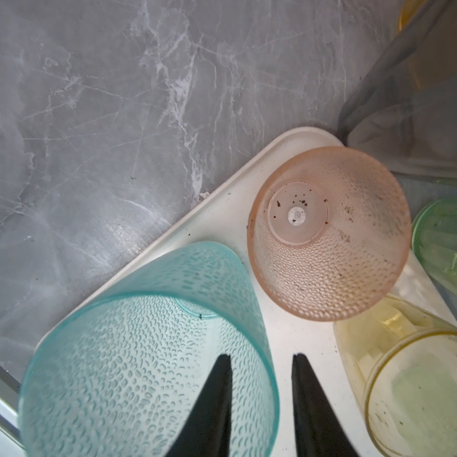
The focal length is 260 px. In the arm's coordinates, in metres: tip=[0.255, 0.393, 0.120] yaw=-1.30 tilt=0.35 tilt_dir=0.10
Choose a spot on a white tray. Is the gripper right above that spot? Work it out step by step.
White tray: at (215, 221)
Going straight down, the gripper lands at: (263, 367)
Error right in the image: about -0.029 m
Error up in the image: about 0.038 m
Image right, in the arm's axes = (cos(yaw), sin(yaw)) = (cos(-1.30), sin(-1.30)) = (0.267, -0.964)
Image up, in the arm's axes = (-sin(yaw), cos(yaw)) = (0.964, 0.267)
Move = error right * image right + error up * image up = -0.029 * (0.267, -0.964) + 0.038 * (0.964, 0.267) = (0.029, 0.038) m
New position = tip + move = (0.255, 0.393) + (0.029, 0.038) = (0.284, 0.431) m
Length of the move = sqrt(0.029^2 + 0.038^2) = 0.048 m
Lined up (within 0.02 m)? 0.048 >= 0.02, so no
